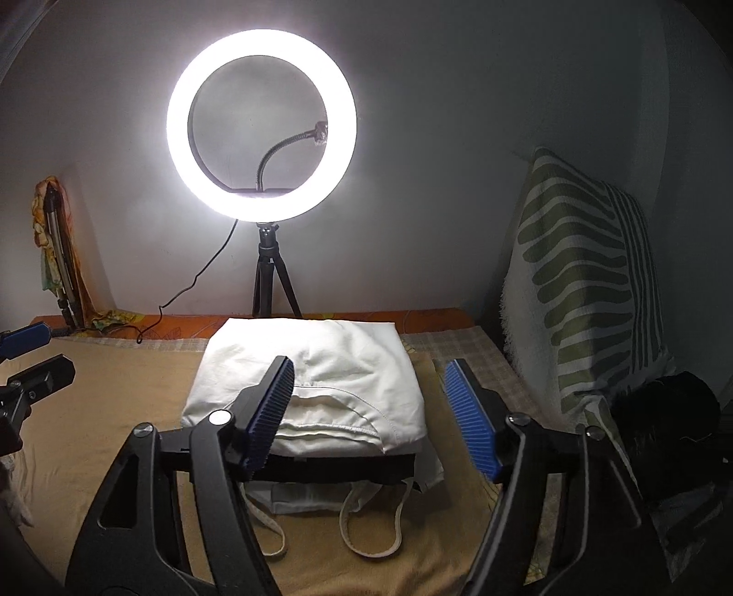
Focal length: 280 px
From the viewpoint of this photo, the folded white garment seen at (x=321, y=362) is 302 millimetres away.
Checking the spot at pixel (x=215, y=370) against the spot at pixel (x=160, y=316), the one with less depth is the spot at pixel (x=215, y=370).
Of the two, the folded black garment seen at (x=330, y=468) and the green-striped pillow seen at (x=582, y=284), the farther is the green-striped pillow.
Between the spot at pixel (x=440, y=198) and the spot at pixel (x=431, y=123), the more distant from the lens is the spot at pixel (x=440, y=198).
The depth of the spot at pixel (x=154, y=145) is 312 millimetres.
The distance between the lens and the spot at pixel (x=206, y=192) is 322 millimetres.
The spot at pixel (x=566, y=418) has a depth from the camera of 352 millimetres.
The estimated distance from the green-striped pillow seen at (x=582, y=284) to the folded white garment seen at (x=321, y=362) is 406 millimetres.
